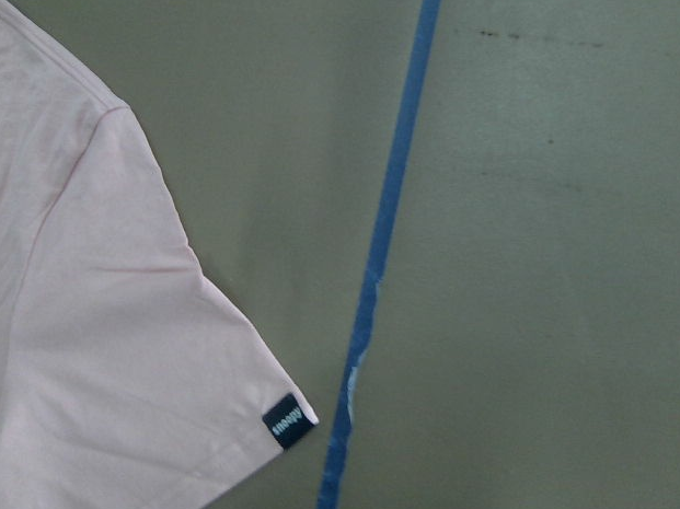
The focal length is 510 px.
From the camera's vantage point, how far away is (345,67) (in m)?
0.289

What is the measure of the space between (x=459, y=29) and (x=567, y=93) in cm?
7.0

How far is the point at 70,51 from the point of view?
0.320 m

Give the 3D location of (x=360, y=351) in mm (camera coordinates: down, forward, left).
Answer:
(50, 260, -11)

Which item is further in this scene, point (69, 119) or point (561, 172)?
point (69, 119)

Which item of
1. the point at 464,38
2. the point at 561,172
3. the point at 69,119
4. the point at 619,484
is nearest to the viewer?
the point at 619,484

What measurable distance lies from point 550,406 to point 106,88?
30.8cm

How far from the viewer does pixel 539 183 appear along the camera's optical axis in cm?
26.1

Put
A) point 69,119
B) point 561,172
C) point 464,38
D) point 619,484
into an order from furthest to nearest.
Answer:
point 69,119
point 464,38
point 561,172
point 619,484

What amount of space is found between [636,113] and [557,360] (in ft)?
0.442

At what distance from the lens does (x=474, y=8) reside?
284 mm

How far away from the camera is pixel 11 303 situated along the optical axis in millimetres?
292

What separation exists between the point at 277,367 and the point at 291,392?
1.5cm

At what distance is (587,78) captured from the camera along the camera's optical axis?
267mm

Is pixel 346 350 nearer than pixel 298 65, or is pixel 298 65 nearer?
pixel 346 350

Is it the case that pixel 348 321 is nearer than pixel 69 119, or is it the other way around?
pixel 348 321

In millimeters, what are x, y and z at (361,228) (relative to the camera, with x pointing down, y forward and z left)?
(-14, 271, -12)

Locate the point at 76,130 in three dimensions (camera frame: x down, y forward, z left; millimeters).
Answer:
(-75, 308, 160)

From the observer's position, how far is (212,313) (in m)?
0.275

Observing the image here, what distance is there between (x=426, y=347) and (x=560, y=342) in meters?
0.065

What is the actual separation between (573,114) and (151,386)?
0.875 feet

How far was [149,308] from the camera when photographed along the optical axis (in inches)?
11.06

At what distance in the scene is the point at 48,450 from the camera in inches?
10.82
